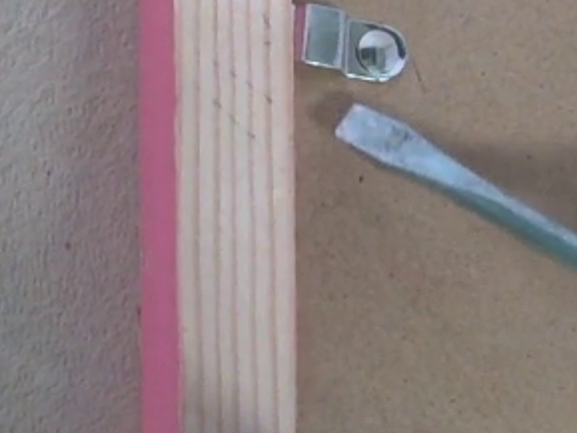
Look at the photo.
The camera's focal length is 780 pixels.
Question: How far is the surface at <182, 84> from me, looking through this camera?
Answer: 86 millimeters.

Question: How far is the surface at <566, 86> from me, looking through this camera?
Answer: 117 millimeters.

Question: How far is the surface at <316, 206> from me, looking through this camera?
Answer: 99 millimeters.

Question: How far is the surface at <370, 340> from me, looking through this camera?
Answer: 102 millimeters.

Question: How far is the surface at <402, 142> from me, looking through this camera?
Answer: 105 millimeters.

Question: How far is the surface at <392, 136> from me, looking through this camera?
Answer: 105 millimeters.

